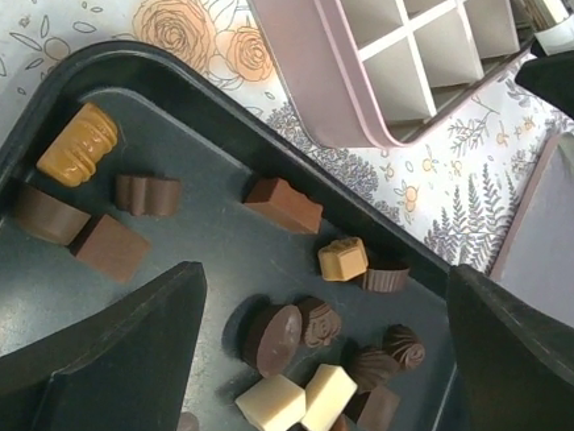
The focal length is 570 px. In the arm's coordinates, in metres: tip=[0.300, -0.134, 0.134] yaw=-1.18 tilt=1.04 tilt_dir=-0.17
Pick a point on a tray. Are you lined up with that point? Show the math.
Tray: at (4, 289)
Spot straight below the gripper: (149, 237)
Gap right in the picture ≈ -0.050 m
Gap up in the picture ≈ -0.017 m
Picture right, in the arm's axes = (cos(yaw), sin(yaw)) = (cos(-1.18), sin(-1.18)) = (0.381, -0.925)
Picture up, in the arm's axes = (-sin(yaw), cos(yaw)) = (0.925, 0.381)
Move = gap right × picture right + gap up × picture up = -0.050 × (0.381, -0.925) + (-0.017) × (0.925, 0.381) = (-0.035, 0.040) m
Target = tip + move = (0.300, -0.134) + (-0.035, 0.040) = (0.265, -0.094) m
Length of the move = √((-0.035)² + 0.040²) = 0.053 m
Lined up (within 0.02 m)? 0.053 ≥ 0.02, so no
